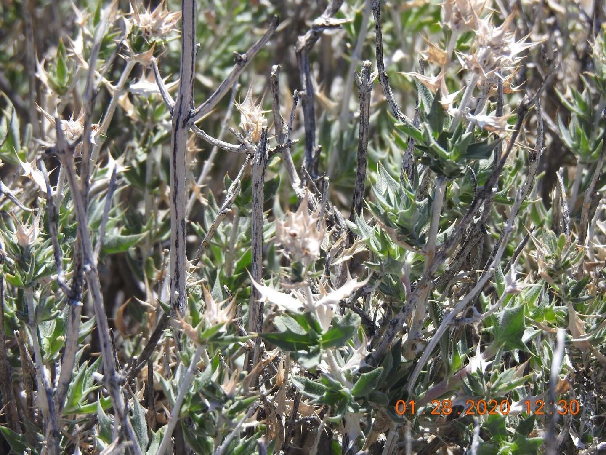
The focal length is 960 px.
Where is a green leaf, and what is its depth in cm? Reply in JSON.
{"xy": [139, 423], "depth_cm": 46.2}
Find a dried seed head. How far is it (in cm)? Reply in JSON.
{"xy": [300, 234], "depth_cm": 41.2}
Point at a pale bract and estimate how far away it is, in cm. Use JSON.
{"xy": [310, 303], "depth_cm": 42.7}
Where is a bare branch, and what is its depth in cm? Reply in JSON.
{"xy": [256, 248], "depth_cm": 48.3}
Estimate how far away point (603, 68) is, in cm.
61.5
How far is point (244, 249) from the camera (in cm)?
59.2
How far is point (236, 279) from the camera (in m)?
0.568
